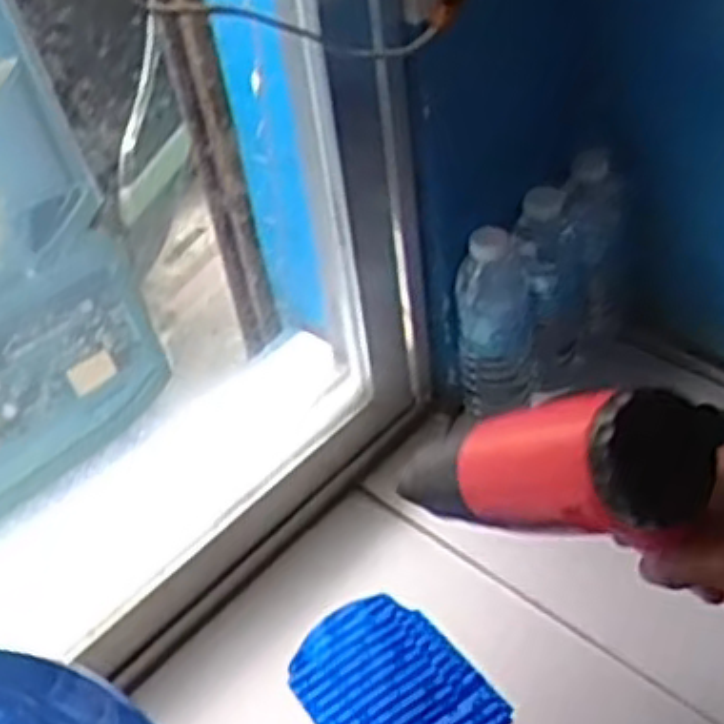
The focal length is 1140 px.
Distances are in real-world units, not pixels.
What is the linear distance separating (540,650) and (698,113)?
461 mm

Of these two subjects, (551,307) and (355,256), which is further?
(551,307)

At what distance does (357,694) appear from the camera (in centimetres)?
84.9

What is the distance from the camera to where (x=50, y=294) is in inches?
26.64

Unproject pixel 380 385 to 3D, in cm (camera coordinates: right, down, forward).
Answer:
(1.5, 2.0, 96.5)

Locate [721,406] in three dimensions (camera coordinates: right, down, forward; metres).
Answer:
(0.311, 0.039, 0.973)

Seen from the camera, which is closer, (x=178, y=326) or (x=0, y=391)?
(x=0, y=391)

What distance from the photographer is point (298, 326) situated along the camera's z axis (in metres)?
1.149

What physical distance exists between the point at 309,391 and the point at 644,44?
0.449 m

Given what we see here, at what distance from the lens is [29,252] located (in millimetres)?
653

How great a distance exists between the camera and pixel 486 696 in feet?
2.720

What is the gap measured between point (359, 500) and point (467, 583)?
0.127 m

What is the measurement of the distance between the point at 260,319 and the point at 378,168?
0.402 m

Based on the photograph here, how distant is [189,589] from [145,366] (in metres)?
0.217

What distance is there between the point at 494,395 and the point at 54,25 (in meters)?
0.512

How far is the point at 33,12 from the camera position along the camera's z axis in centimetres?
58.7

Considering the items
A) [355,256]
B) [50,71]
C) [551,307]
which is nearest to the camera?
[50,71]

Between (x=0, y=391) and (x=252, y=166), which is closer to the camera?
(x=0, y=391)

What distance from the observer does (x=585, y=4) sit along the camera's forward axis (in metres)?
0.870

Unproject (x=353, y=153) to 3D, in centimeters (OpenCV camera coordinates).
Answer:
(-0.6, -14.8, 81.2)

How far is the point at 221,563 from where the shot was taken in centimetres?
89.5

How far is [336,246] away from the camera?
2.868 feet

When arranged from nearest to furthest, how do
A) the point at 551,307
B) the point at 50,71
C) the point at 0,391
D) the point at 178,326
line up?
the point at 50,71 → the point at 0,391 → the point at 551,307 → the point at 178,326
